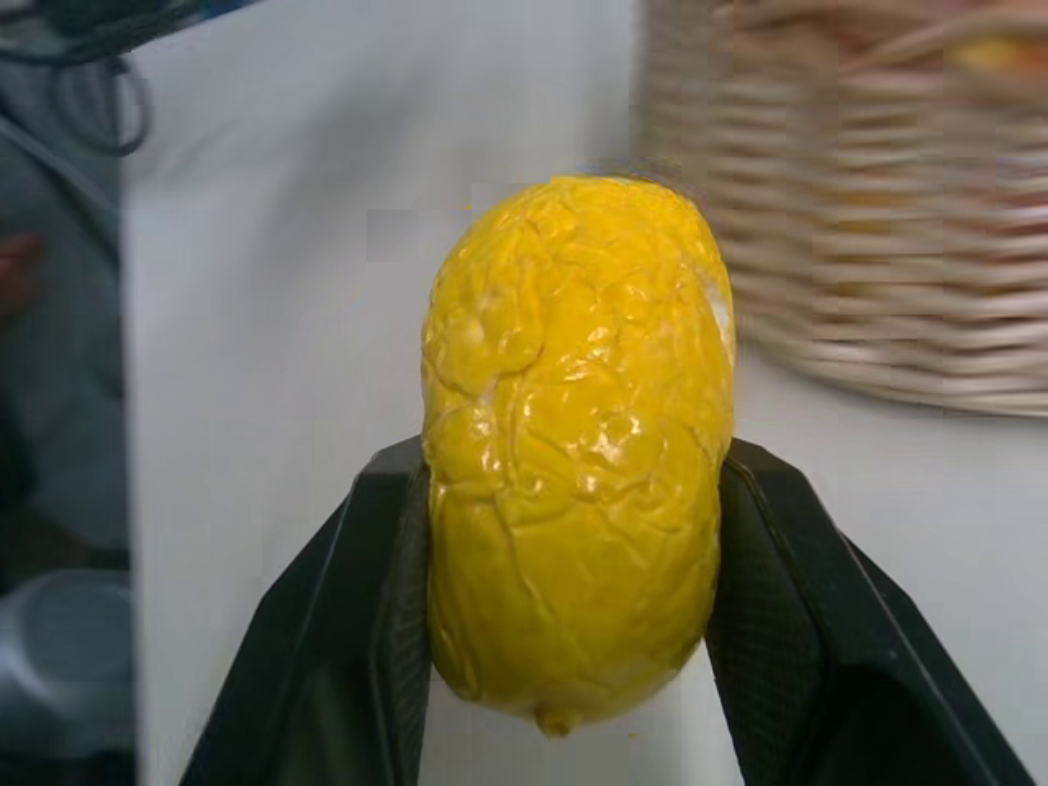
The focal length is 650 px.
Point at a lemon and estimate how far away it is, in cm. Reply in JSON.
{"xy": [573, 449], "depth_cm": 6.5}
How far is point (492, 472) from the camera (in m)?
0.067
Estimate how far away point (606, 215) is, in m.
0.078
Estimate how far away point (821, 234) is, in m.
0.157
